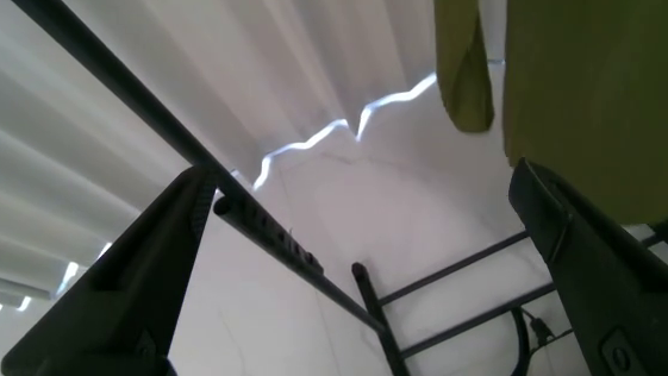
**Question:** Estimate the distance that separates pixel (138, 132) and pixel (118, 137). Report lengths in centimetres. Return JSON.
**Answer:** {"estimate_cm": 6.3}

**Question:** Say the depth of pixel (286, 93). Report lengths in centimetres. Return JSON.
**Answer:** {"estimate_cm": 120.3}

**Question:** What's the camera depth reading for pixel (138, 132) in centimetres? Return JSON.
**Answer:** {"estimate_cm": 113.3}

**Question:** Please identify which of pixel (101, 125) and pixel (29, 292) is nearest the camera. Return JSON.
**Answer:** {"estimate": "pixel (101, 125)"}

